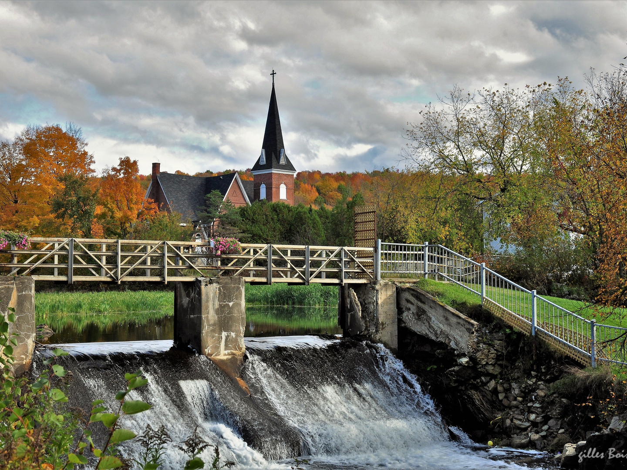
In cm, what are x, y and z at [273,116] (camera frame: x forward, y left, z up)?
(6634, 451, 1339)

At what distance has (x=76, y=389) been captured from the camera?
39.3ft

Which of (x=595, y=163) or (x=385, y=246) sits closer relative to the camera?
(x=595, y=163)

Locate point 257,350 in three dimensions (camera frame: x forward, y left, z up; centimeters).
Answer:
(1561, 148, -306)

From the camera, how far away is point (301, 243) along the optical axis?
45.4 metres

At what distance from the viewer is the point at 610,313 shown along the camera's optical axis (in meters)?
9.98

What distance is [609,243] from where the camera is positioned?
10366 millimetres

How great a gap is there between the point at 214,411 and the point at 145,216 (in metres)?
27.2

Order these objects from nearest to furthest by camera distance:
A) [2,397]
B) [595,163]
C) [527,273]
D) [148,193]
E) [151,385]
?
1. [2,397]
2. [151,385]
3. [595,163]
4. [527,273]
5. [148,193]

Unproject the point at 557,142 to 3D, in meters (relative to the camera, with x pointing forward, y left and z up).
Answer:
(19.06, -7.82, 2.95)

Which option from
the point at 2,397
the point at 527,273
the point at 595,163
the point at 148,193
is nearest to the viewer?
the point at 2,397

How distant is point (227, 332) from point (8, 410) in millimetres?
11805

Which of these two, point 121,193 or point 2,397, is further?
point 121,193

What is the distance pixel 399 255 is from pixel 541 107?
8.62 meters

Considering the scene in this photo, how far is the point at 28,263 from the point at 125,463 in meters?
12.2

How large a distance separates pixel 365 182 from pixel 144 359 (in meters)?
55.8

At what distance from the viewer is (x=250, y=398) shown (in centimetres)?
1340

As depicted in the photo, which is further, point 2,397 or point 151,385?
point 151,385

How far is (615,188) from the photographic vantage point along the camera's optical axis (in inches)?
488

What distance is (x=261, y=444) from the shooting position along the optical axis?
11.5 m

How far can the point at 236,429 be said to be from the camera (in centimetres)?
1206

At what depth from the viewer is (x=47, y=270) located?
33883mm

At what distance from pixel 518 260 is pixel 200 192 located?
44.9m
